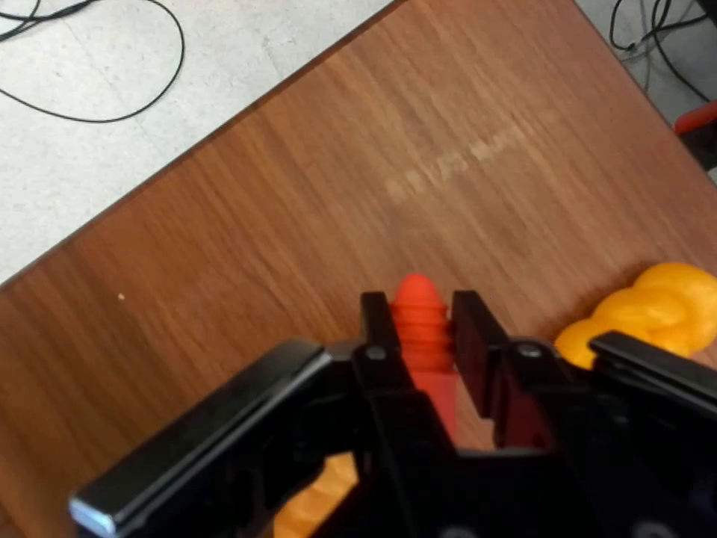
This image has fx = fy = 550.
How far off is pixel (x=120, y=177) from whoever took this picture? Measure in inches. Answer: 40.5 inches
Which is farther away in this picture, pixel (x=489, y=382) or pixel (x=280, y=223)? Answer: pixel (x=280, y=223)
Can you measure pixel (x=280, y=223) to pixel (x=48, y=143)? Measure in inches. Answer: 38.5 inches
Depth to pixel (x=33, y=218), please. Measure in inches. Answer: 40.0 inches
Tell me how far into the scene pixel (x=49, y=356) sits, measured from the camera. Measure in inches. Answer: 9.3 inches
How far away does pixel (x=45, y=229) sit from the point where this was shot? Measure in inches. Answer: 40.1 inches
